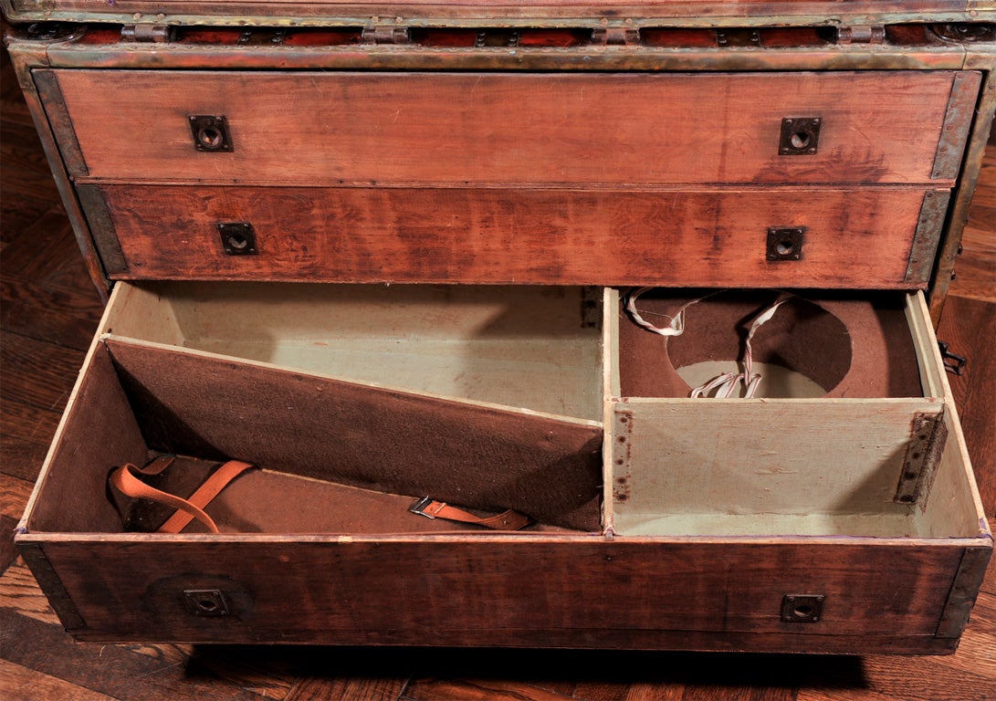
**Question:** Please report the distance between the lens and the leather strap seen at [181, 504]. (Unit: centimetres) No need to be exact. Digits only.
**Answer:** 198

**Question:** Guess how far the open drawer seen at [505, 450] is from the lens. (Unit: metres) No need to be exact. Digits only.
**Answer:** 1.97

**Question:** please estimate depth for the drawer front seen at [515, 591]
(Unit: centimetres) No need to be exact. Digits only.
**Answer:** 184

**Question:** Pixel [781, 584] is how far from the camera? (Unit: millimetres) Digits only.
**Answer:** 1814

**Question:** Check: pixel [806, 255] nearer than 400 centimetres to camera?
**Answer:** Yes

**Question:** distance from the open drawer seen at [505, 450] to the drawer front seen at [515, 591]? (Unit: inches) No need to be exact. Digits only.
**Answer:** 7

